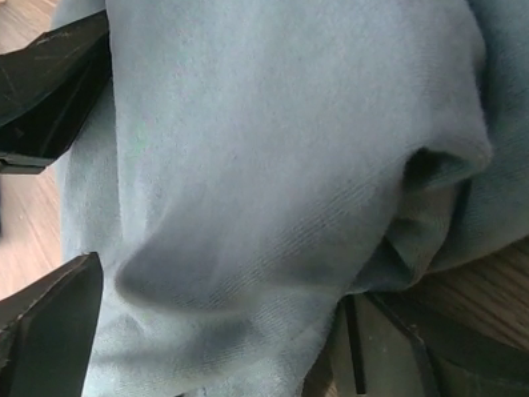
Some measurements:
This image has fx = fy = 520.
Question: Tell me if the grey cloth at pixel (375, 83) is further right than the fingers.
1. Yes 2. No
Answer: 1. Yes

